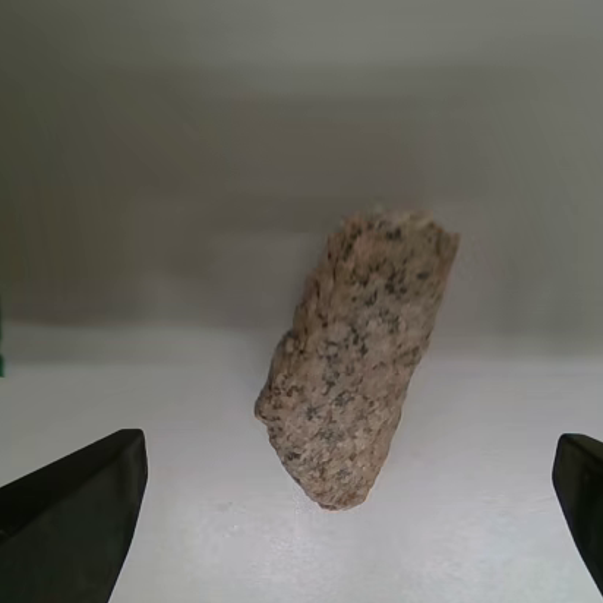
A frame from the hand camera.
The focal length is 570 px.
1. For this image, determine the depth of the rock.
About 11.0cm.
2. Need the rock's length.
About 5.7cm.
